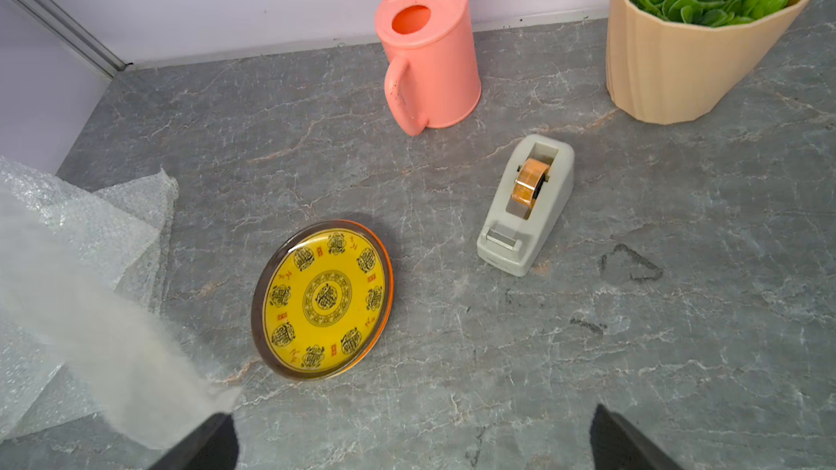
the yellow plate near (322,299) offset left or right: left by 8.8 centimeters
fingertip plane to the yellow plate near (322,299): 24.4 centimeters
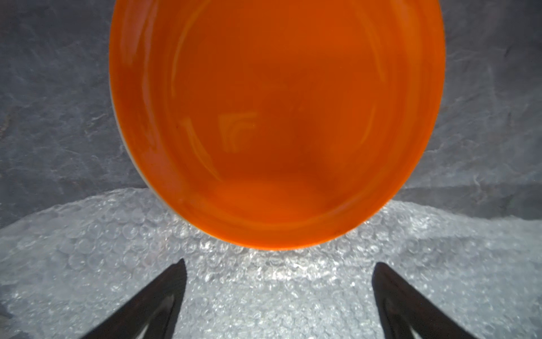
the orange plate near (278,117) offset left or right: right by 0.4 centimeters
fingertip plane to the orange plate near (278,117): 4.6 centimeters
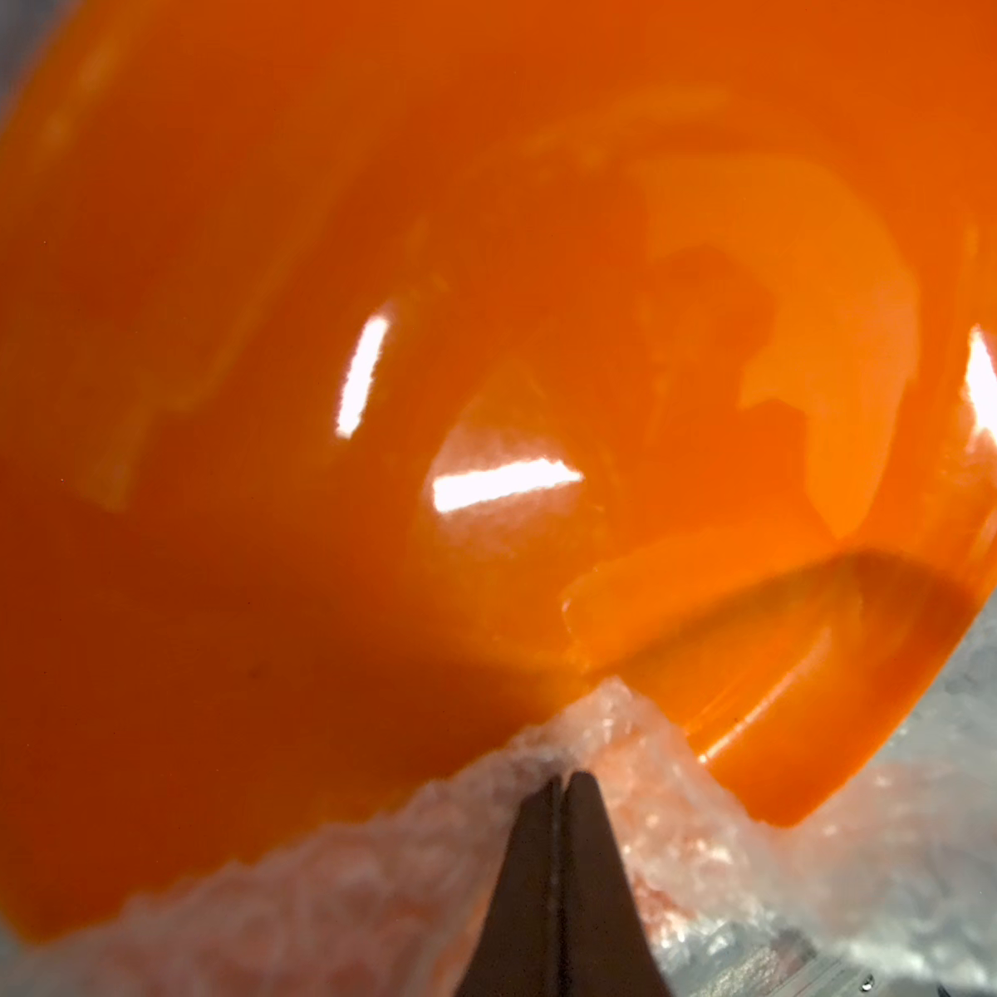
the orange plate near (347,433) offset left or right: left by 2.1 centimeters
